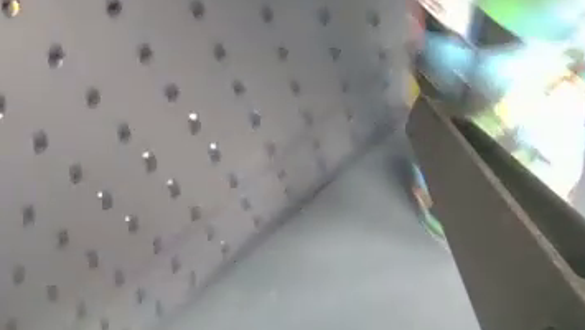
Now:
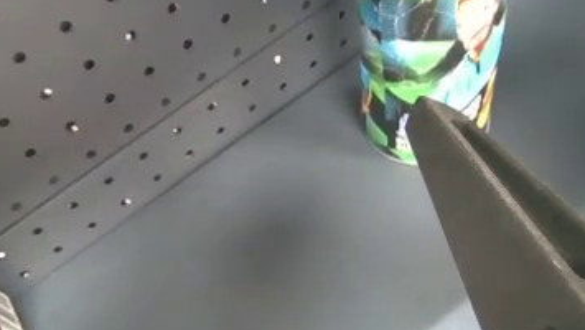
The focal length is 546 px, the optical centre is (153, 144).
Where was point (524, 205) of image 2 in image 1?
on the gripper
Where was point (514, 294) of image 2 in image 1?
on the gripper
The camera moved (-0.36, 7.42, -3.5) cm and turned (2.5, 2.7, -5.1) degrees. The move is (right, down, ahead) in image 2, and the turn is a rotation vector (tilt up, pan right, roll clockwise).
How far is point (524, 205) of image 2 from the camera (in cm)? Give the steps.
In image 1: it moves with the camera, so can't triangulate
Depth by eye ≈ 9.1 cm
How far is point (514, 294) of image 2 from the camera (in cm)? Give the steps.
In image 1: it moves with the camera, so can't triangulate
Depth by eye ≈ 8.7 cm
